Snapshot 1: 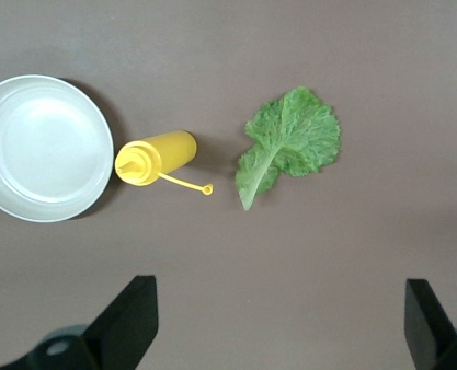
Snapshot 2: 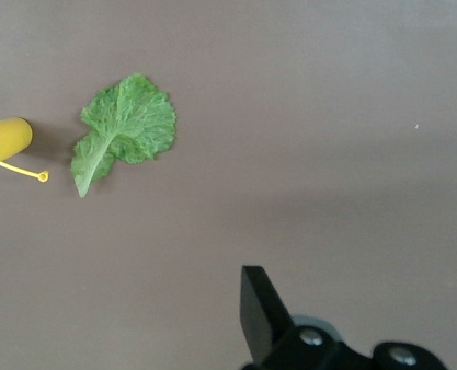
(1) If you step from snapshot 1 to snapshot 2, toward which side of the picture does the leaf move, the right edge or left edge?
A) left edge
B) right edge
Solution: A) left edge
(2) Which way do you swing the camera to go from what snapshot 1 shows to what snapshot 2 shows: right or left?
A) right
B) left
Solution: A) right
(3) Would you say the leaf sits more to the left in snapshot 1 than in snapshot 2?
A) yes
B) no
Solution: B) no
